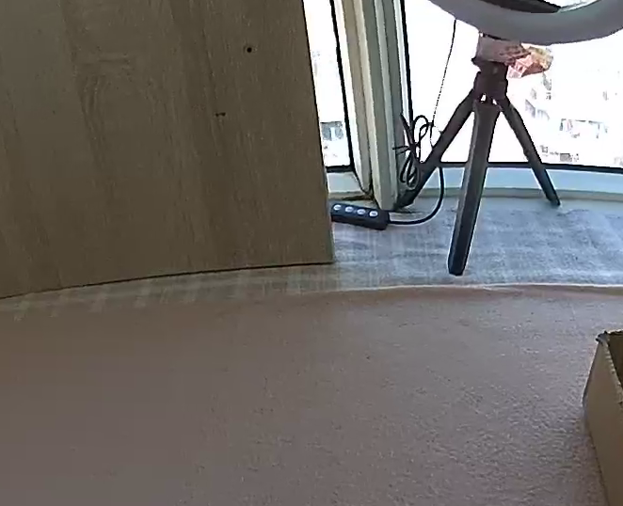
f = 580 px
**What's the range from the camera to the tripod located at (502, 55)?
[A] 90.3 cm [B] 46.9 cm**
[B]

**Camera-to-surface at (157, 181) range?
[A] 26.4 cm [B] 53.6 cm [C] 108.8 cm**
[B]

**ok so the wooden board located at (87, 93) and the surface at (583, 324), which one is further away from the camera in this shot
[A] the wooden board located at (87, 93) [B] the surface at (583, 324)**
[A]

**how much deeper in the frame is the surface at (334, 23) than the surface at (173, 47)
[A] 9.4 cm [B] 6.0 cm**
[A]

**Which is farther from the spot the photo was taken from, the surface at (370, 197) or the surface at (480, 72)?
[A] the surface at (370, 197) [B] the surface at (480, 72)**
[A]

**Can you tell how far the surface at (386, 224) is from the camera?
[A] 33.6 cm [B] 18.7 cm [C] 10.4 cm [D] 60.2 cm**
[D]

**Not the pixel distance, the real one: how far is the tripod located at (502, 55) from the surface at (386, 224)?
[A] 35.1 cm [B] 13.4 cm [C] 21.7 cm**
[C]

